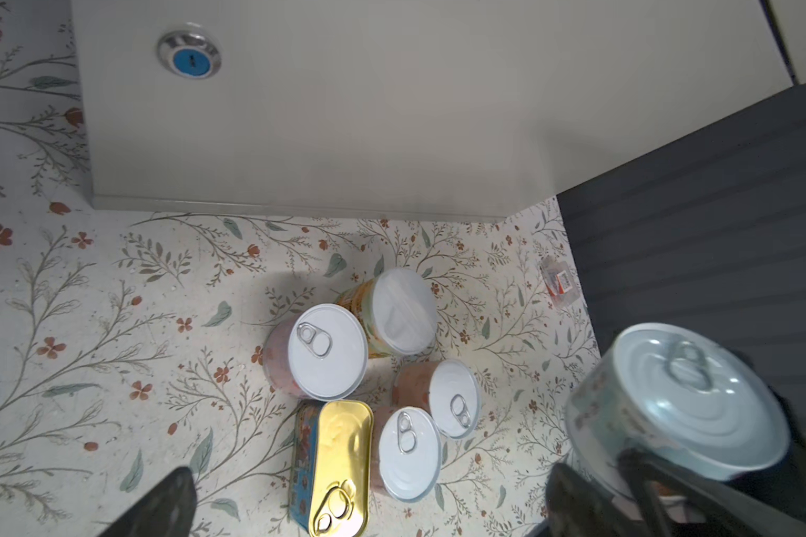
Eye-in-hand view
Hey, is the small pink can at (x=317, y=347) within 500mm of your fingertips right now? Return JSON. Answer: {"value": true}
